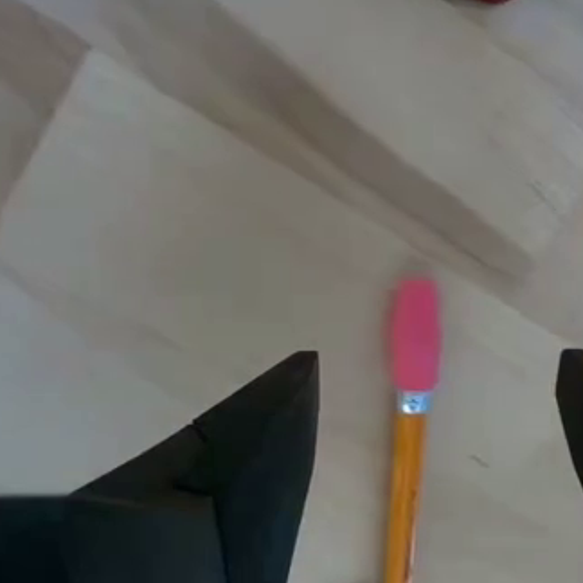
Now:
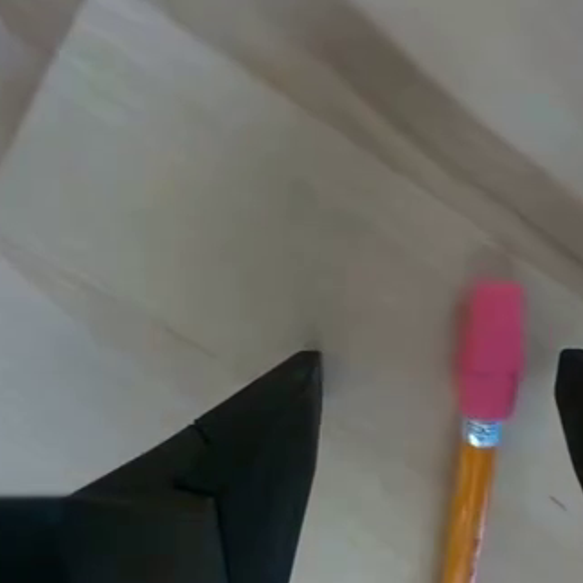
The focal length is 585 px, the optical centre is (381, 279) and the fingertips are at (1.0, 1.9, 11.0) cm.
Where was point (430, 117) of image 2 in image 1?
[359, 154]
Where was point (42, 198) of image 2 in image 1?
[42, 230]
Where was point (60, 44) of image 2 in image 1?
[58, 106]
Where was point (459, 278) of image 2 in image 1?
[384, 276]
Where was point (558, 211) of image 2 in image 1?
[461, 223]
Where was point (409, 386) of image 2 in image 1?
[349, 367]
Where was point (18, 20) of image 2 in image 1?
[23, 87]
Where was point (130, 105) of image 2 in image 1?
[116, 152]
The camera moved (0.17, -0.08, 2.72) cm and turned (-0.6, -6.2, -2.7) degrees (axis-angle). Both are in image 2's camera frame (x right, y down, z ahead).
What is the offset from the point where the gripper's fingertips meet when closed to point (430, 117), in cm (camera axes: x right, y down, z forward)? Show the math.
Same point in image 1: (359, 154)
Lens distortion: small
With the camera's turn undone = (359, 154) rotated by (0.6, 6.2, 2.7) degrees = (428, 148)
Disparity in y = 148 - 117 = 31 px
Pixels from centre = 148 - 279 = -131 px
Depth = (focal length · move down - pixels from centre · move ahead) / disparity = (585 · (-0.08) - (-131) · 2.72) / 31 = (-46.8 - (-356.32)) / 31 = 309.52 / 31 = 10.0 cm
Right of the camera = (x - centre x) · depth / focal length = (430 - 381) · 10.0 / 585 = 0.8 cm
Down from the camera = (y - centre y) · depth / focal length = (117 - 279) · 10.0 / 585 = -2.8 cm
From the fingertips = (right, down, depth) - fingertips = (0.8, -2.8, 10.0) - (1.0, 1.9, 11.0) = (-0.2, -4.7, -1.0) cm
Is that point where the fingertips would close? no
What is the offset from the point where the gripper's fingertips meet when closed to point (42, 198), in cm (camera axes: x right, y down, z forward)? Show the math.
Same point in image 1: (42, 230)
Lens distortion: small
With the camera's turn undone = (42, 230) rotated by (0.6, 6.2, 2.7) degrees = (124, 213)
Disparity in x = 124 - 42 = 82 px
Pixels from centre = 124 - 381 = -257 px
Depth = (focal length · move right - pixels from centre · move ahead) / disparity = (585 · 0.17 - (-257) · 2.72) / 82 = (99.45 - (-699.04)) / 82 = 798.49 / 82 = 9.7 cm
Right of the camera = (x - centre x) · depth / focal length = (42 - 381) · 9.7 / 585 = -5.6 cm
Down from the camera = (y - centre y) · depth / focal length = (198 - 279) · 9.7 / 585 = -1.3 cm
From the fingertips = (right, down, depth) - fingertips = (-5.6, -1.3, 9.7) - (1.0, 1.9, 11.0) = (-6.6, -3.2, -1.3) cm
Is that point where the fingertips would close? no
